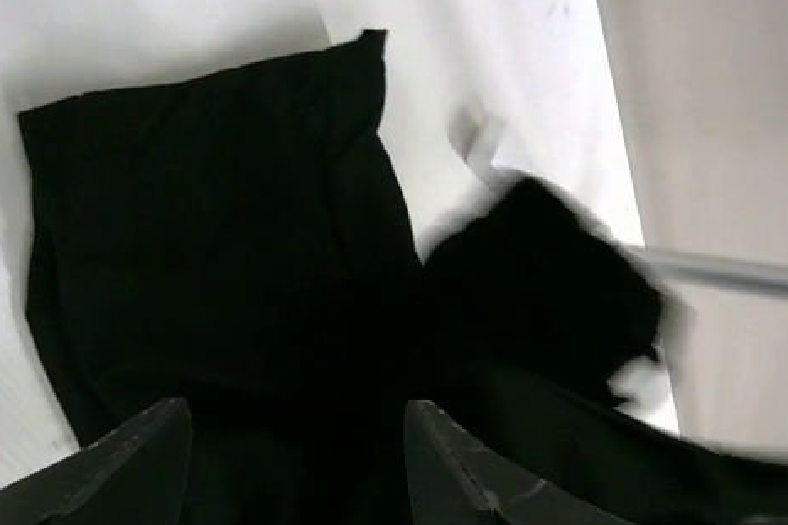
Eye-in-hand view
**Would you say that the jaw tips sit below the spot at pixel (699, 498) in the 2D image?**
No.

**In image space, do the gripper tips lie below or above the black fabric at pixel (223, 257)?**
Below.

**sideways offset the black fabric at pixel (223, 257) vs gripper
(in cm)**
4.9 cm to the left.

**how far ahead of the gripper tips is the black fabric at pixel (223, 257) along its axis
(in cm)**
16.3 cm.

